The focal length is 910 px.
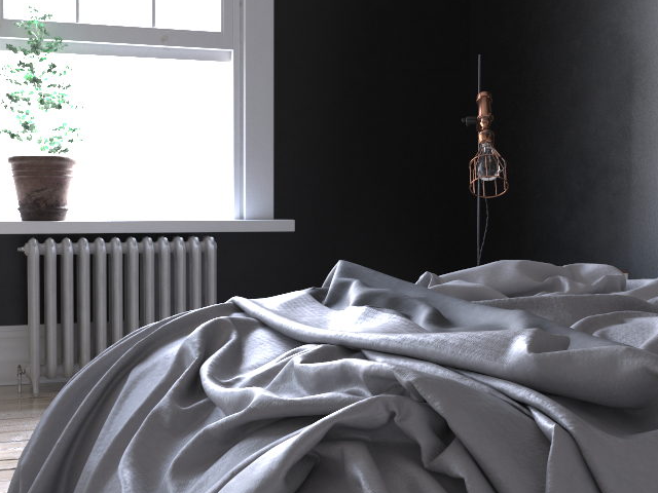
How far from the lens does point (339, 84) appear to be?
5.65m

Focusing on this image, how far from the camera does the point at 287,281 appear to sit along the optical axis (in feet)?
18.3

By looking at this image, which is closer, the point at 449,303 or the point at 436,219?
the point at 449,303

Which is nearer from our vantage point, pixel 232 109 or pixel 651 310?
pixel 651 310

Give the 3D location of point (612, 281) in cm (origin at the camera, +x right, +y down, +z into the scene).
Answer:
(88, 11, 293)

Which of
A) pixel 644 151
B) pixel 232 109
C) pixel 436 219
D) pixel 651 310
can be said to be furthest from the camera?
pixel 436 219

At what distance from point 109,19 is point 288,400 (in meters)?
3.95

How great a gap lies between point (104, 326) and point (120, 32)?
64.5 inches

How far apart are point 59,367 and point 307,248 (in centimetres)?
168

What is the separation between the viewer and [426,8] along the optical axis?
19.2 ft

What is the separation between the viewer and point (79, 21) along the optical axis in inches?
194

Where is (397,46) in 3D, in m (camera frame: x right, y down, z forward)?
(0.43, -1.26, 5.79)

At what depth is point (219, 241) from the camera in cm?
539

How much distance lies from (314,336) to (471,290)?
875mm

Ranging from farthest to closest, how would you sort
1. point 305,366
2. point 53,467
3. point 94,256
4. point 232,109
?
point 232,109
point 94,256
point 53,467
point 305,366

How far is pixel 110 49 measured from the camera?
5.04 meters

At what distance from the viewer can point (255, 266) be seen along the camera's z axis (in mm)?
5485

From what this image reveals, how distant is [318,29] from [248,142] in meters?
0.88

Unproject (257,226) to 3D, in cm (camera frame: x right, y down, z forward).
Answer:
(-41, -11, 517)

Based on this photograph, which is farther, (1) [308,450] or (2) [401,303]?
(2) [401,303]

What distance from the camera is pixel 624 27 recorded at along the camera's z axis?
15.3ft

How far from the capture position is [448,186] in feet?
19.6

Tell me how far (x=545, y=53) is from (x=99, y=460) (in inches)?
155
